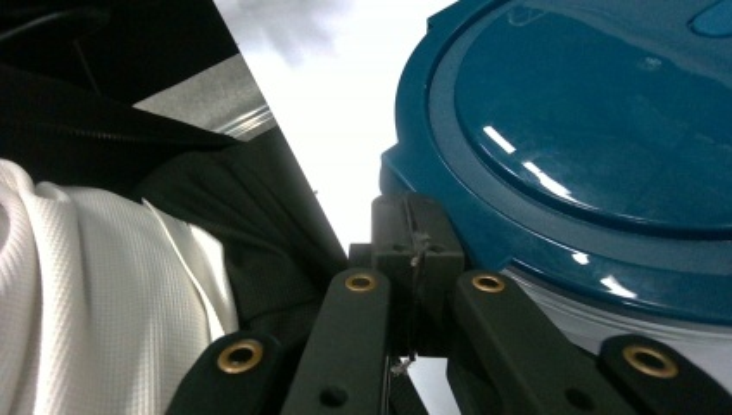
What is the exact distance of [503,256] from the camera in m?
0.086

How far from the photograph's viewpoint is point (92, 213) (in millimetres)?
238

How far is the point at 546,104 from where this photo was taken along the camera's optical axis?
10.0cm

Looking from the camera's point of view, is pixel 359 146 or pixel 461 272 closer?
pixel 461 272

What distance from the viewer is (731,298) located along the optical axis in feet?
0.224

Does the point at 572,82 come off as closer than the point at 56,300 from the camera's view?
Yes

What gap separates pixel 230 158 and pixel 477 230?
274 millimetres

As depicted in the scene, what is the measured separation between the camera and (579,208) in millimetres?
84

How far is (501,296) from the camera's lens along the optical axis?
0.217ft

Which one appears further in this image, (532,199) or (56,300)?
(56,300)

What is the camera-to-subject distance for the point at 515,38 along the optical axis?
5.03 inches

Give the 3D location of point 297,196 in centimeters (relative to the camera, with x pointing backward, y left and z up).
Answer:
(-28.2, 5.1, 0.8)

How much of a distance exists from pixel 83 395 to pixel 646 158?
0.221 metres

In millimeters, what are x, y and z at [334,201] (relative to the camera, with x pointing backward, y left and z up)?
(-200, 17, 3)

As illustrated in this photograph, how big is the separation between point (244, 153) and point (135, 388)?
200mm

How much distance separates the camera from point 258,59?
0.303 m

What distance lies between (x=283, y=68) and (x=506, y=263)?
25.1 cm
